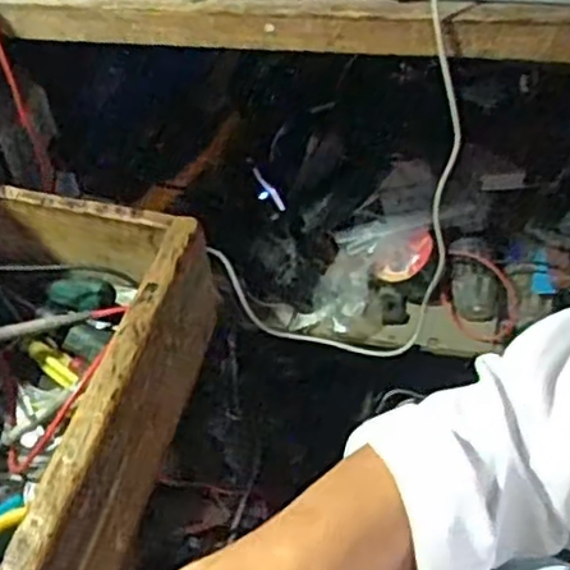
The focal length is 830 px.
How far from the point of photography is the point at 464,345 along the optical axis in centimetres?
84.5

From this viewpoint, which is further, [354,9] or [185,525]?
[185,525]

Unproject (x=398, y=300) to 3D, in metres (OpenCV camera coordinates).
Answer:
(0.117, 0.016, 0.865)

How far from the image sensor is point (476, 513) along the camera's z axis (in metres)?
0.391

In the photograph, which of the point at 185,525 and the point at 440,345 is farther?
the point at 185,525

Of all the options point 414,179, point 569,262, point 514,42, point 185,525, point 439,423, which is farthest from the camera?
point 185,525

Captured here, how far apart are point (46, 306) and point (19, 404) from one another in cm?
7.2

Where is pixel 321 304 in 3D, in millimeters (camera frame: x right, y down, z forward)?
(38, 20, 872)

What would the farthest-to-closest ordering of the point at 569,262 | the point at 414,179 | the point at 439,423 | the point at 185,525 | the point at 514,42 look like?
the point at 185,525, the point at 414,179, the point at 569,262, the point at 514,42, the point at 439,423

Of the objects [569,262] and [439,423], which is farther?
[569,262]

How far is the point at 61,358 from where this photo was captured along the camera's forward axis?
0.584 m

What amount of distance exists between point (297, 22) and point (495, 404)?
0.288 m

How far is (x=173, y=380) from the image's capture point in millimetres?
557

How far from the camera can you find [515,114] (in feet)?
2.641

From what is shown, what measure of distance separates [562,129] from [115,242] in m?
0.459

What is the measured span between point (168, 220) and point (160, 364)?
9.6cm

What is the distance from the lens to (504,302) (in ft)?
2.732

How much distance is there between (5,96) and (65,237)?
0.133 m

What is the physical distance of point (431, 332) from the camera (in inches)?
33.56

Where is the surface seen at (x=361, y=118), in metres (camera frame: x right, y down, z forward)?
(0.086, -0.188, 0.927)

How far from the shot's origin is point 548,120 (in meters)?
0.799

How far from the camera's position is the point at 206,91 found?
911 mm

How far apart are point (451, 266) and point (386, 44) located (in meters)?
0.340
